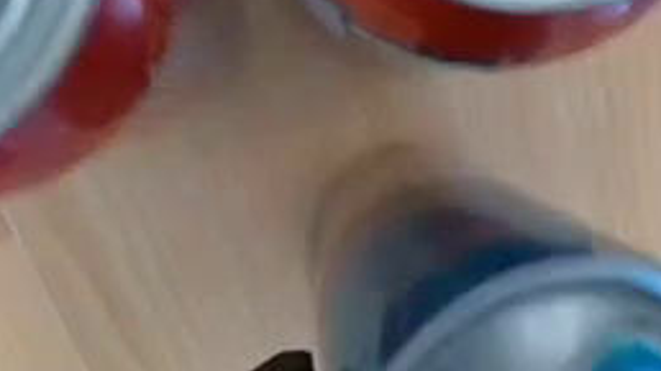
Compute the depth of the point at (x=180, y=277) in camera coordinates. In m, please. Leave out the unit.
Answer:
0.247
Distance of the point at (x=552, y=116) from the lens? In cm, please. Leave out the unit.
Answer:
21.0
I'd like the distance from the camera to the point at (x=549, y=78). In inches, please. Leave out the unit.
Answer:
8.2
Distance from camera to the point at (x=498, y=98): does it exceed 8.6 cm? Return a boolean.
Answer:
True
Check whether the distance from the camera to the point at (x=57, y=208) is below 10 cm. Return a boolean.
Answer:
False
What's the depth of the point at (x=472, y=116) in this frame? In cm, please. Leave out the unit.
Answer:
20.8
